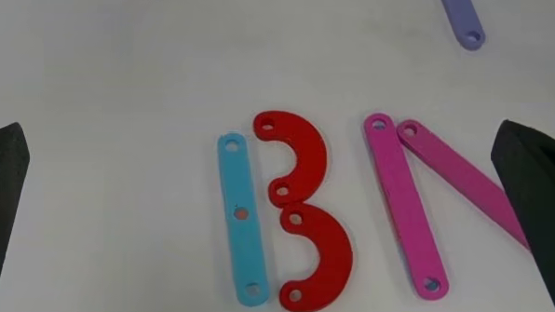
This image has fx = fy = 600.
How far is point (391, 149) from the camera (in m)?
0.40
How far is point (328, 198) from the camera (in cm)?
39.3
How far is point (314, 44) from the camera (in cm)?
45.0
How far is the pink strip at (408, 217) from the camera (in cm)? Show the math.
Physical size ≈ 12.8 cm
Edges: (373, 114), (436, 299)
Size in the image = √((436 − 373)² + (299 − 114)²) = 195 px
Distance = focal length × physical size / size in the image = 600 × 12.8 / 195 = 39.4 cm
